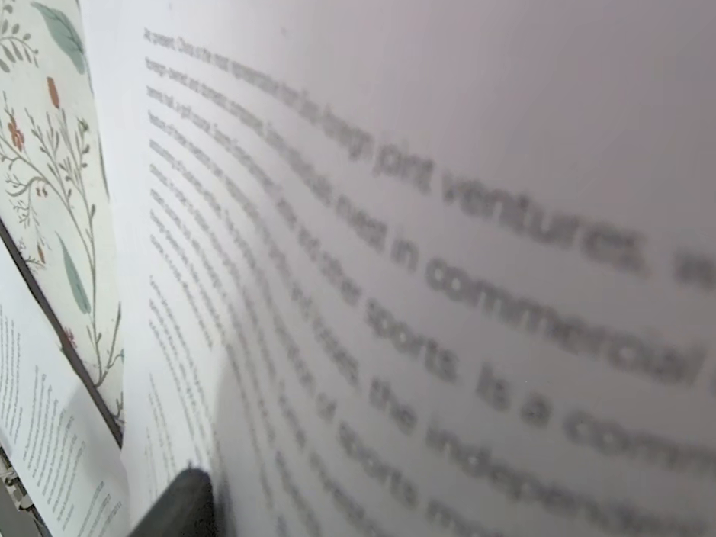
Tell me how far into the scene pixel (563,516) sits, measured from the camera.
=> 0.077 m
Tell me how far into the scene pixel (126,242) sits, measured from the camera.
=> 0.165 m
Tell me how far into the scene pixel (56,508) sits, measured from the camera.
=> 0.347 m
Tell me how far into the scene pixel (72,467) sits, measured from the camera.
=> 0.286 m
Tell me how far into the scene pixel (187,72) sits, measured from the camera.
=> 0.115 m
